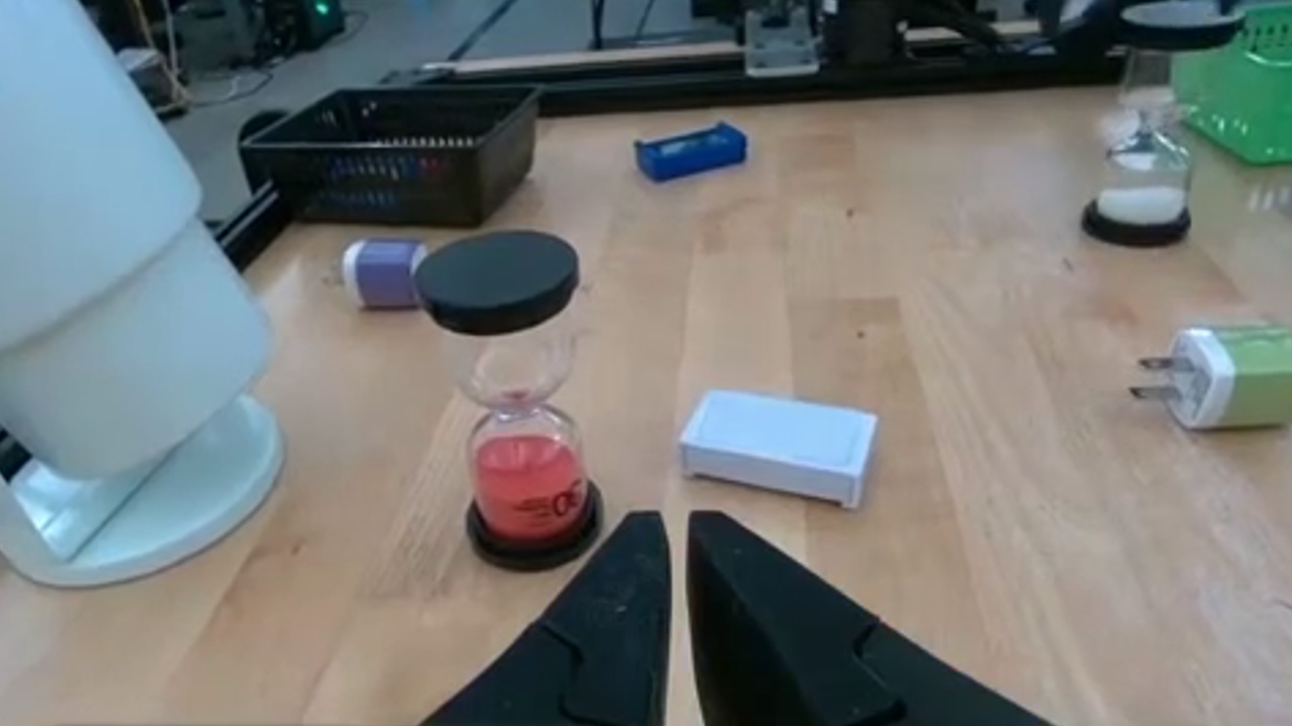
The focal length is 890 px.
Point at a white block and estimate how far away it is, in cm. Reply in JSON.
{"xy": [779, 443], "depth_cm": 29.4}
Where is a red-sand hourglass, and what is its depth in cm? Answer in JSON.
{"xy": [523, 476], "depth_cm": 27.3}
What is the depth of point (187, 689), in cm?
25.7
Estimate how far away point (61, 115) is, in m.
0.239
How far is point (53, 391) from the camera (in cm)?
26.5
